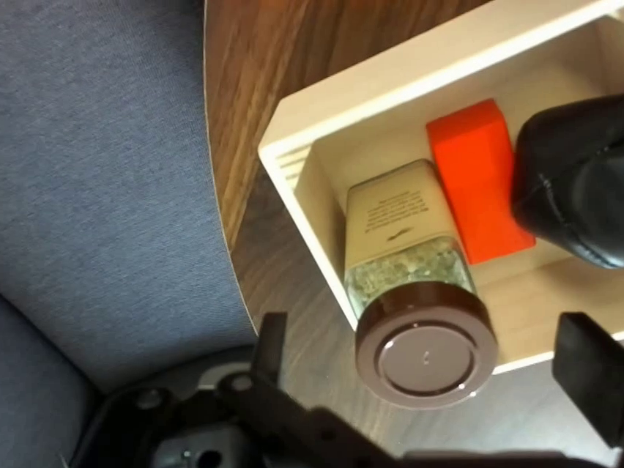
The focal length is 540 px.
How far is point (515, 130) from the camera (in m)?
0.231
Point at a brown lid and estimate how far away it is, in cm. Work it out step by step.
Position in the image: (426, 343)
Edges: (356, 345), (496, 345)
Apparent size = 496 - 356 = 140 px
Physical size ~ 4.2 cm
Distance from the camera = focal length * physical size / apparent size = 540 * 4.2 / 140 = 16.2 cm
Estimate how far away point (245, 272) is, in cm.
27.7
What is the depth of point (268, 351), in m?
0.132
